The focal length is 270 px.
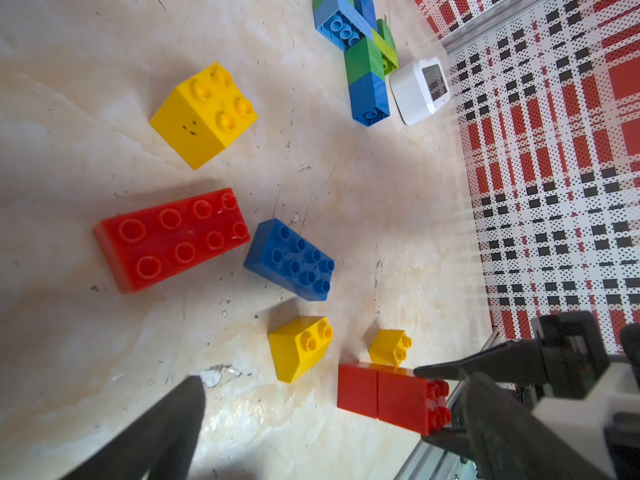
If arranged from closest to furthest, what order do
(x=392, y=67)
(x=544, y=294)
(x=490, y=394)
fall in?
1. (x=490, y=394)
2. (x=392, y=67)
3. (x=544, y=294)

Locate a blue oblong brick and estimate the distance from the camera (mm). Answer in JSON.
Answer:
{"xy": [289, 259], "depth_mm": 185}

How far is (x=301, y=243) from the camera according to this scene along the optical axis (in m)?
0.191

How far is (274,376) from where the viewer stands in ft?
0.606

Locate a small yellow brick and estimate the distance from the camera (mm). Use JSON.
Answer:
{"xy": [299, 347], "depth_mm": 168}

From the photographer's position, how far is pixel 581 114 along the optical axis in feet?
1.852

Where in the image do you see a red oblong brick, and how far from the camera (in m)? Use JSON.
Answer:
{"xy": [171, 239], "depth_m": 0.133}

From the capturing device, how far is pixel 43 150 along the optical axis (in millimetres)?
120

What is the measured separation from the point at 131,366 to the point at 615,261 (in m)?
0.811

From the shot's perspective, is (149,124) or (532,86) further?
(532,86)

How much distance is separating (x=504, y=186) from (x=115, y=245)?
31.20 inches

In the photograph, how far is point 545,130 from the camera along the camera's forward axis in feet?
1.992

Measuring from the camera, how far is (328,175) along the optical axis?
0.851 feet

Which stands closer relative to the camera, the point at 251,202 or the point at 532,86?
the point at 251,202

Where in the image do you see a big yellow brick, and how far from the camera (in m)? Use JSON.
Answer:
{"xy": [203, 115], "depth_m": 0.133}

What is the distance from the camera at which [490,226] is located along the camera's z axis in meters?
0.686

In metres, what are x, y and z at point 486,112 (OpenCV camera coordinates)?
(0.444, -0.318, 0.691)

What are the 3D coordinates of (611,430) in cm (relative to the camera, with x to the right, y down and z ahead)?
(8.1, 5.0, 7.1)

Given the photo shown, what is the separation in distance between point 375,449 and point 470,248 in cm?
48.8

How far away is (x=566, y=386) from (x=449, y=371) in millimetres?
59

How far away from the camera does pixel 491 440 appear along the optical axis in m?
0.080
